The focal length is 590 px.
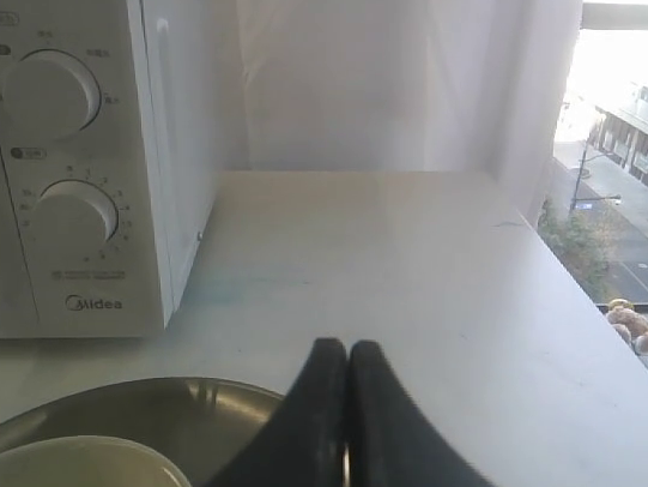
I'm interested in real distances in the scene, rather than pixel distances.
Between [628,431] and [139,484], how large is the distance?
0.904 feet

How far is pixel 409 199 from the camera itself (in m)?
0.67

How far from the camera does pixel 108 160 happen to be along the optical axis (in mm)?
354

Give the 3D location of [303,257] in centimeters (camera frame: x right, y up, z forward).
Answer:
(-1.9, -1.3, 54.4)

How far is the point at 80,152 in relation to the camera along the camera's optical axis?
350 millimetres

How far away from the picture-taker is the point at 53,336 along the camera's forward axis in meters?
0.40

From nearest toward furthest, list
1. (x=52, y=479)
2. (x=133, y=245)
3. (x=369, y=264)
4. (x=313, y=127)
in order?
(x=52, y=479) < (x=133, y=245) < (x=369, y=264) < (x=313, y=127)

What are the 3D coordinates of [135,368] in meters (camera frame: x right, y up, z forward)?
(-0.123, -0.082, 0.397)

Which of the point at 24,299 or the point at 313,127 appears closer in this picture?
the point at 24,299

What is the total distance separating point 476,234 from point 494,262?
0.191 ft

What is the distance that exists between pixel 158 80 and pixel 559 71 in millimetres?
506

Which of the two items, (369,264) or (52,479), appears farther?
(369,264)

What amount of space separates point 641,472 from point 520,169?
0.50m

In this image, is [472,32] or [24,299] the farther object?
[472,32]

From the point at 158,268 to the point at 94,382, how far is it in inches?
3.22

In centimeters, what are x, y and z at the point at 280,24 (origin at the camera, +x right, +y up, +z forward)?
(-5.1, 25.7, 69.3)

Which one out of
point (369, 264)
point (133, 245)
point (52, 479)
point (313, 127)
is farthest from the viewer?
point (313, 127)

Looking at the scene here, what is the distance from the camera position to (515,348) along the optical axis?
16.69 inches

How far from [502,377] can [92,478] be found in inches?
10.04

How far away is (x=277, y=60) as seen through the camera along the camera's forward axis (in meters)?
0.71

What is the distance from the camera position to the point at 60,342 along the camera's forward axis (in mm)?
422

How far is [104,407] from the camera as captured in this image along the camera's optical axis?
33.9cm

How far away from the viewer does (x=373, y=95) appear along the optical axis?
74.0 cm
